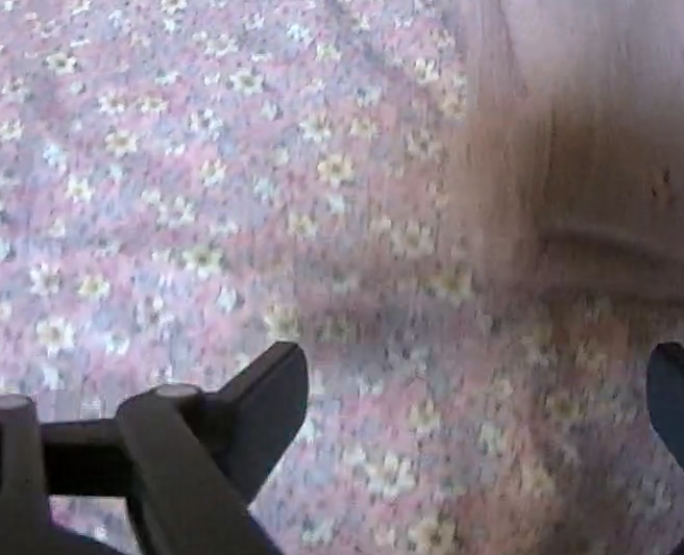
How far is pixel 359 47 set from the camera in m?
0.262

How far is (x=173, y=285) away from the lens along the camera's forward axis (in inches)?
8.47

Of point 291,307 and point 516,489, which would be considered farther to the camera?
point 291,307

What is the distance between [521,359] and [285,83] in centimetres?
12.2

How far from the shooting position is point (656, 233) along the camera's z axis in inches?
7.13

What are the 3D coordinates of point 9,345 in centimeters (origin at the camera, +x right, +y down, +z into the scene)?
(-9.4, 2.1, 20.5)

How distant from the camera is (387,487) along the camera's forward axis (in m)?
0.184

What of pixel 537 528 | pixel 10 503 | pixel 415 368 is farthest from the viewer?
pixel 415 368

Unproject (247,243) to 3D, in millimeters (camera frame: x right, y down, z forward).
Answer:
(-27, -10, 223)

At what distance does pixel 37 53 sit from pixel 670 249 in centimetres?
22.6

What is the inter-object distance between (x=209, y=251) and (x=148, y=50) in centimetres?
9.1

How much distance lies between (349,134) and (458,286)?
6.4 centimetres

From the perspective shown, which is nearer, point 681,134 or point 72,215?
point 681,134

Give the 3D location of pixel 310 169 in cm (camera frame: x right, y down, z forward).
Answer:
(-1.0, -3.3, 23.6)

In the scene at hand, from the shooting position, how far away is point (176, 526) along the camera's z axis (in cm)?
7.5

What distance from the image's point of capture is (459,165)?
0.765 ft

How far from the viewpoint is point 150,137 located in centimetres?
24.4

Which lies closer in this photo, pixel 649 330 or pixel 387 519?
pixel 387 519

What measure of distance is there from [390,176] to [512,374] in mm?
72

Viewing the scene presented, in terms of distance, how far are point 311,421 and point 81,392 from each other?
2.42 inches

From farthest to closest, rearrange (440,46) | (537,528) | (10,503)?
(440,46) → (537,528) → (10,503)

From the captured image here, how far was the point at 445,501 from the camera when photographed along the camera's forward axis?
182 mm

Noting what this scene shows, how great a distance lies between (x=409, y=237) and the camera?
220 millimetres
